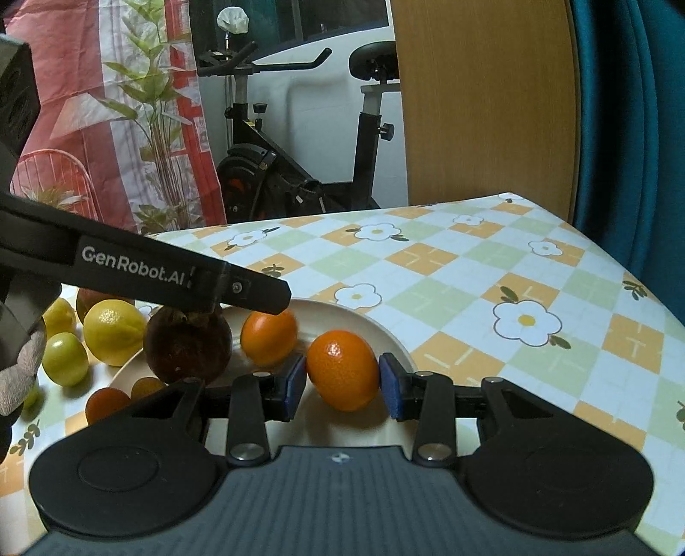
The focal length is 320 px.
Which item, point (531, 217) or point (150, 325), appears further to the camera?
point (531, 217)

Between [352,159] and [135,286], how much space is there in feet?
4.116

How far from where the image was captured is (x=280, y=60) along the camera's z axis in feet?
3.843

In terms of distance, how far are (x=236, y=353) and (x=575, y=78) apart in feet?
1.949

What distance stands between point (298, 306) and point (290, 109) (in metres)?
1.336

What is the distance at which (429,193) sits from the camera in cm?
56.6

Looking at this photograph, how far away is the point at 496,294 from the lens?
24.4 centimetres

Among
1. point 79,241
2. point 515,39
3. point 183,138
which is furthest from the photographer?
point 183,138

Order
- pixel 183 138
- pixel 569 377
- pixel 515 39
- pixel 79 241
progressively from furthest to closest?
pixel 183 138 > pixel 515 39 > pixel 569 377 > pixel 79 241

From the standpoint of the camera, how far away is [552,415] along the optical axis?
0.060 m

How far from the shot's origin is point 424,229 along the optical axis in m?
0.381

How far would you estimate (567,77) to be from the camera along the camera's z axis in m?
0.330

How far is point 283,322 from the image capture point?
0.557 feet

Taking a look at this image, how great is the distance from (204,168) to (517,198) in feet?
3.567

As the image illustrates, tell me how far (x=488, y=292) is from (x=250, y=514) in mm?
252

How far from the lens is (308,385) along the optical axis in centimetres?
16.5

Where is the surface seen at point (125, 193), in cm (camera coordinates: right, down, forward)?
(-71.1, -29.3, 86.8)

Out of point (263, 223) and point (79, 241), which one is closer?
point (79, 241)

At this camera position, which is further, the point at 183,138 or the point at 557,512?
the point at 183,138

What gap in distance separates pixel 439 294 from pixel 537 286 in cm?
9.4

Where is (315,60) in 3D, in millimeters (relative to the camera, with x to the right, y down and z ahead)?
(-89, -861, 1027)

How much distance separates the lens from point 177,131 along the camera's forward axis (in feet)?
3.187

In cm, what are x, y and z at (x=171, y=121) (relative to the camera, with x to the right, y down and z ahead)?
(-60.2, -57.7, 93.7)
